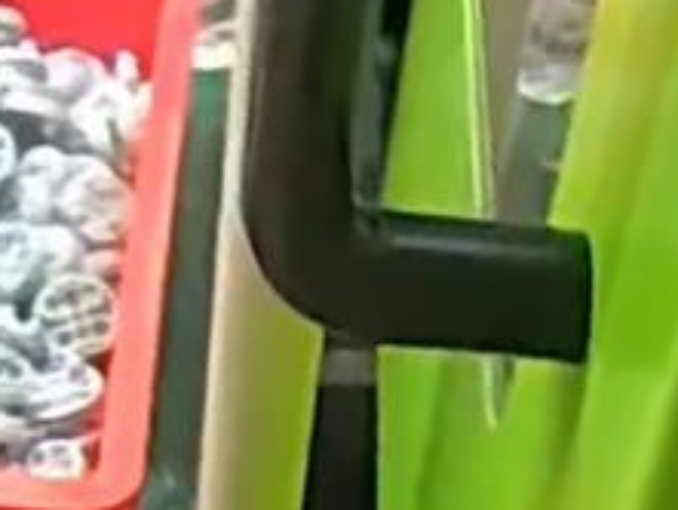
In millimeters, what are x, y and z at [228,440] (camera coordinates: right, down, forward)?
(-31, 53, 560)

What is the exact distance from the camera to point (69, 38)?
863 mm

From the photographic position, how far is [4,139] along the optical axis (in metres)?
0.729

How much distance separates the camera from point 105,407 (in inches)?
25.42

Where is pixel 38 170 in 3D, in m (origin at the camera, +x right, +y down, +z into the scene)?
(-0.113, -0.032, 0.735)

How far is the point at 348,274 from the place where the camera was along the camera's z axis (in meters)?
0.313

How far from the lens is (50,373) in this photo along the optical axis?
0.663 metres

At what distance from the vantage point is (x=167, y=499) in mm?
712

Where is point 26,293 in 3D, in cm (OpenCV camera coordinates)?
(-10.8, 1.3, 67.5)

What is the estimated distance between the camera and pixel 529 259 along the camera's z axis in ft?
1.050

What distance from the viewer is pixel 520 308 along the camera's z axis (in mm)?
318

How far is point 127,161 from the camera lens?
769 millimetres
